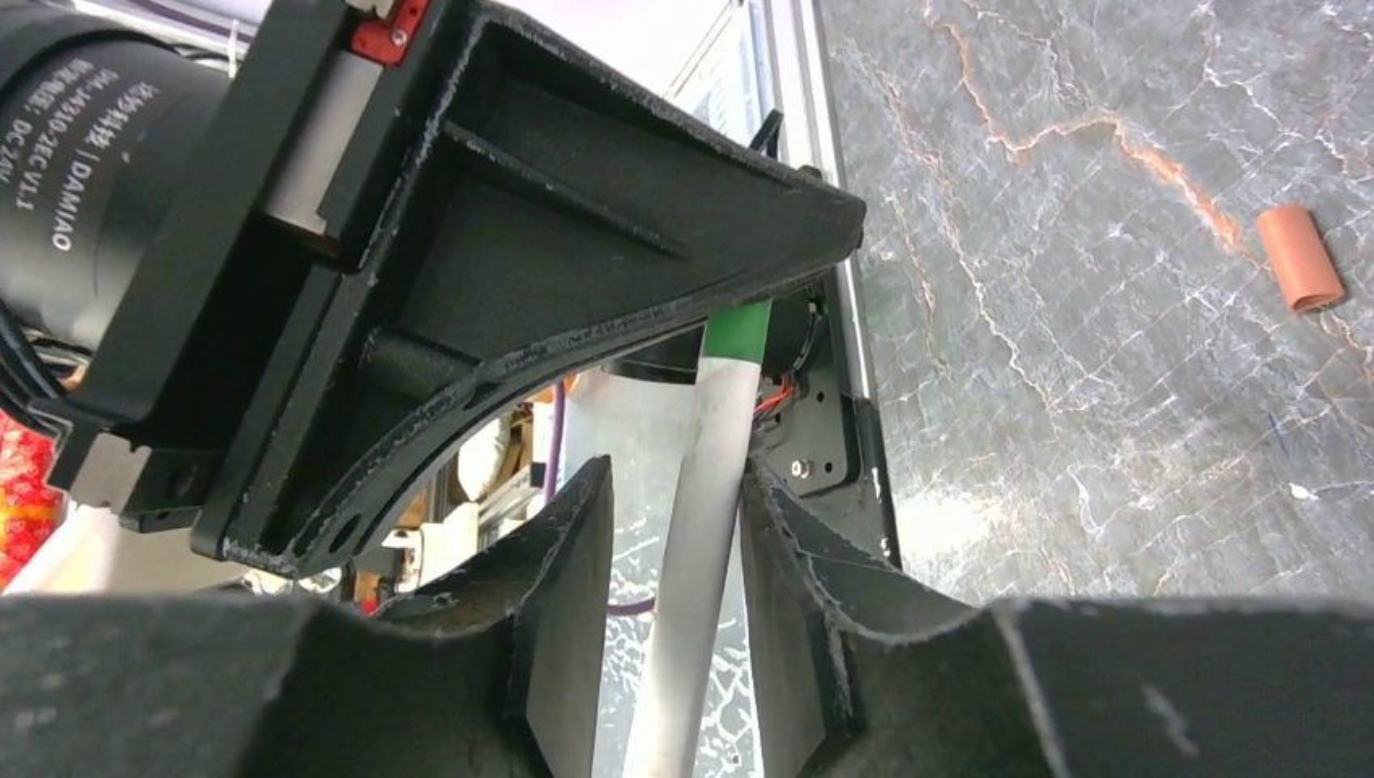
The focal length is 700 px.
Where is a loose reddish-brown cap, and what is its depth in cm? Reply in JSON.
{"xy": [1301, 256], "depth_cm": 20.2}
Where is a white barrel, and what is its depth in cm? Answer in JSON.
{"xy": [700, 503], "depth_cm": 12.9}
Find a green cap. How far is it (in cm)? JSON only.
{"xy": [741, 333], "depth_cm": 13.9}
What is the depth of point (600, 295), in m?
0.130
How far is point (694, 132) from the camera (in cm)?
13.2
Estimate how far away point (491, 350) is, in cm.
12.5
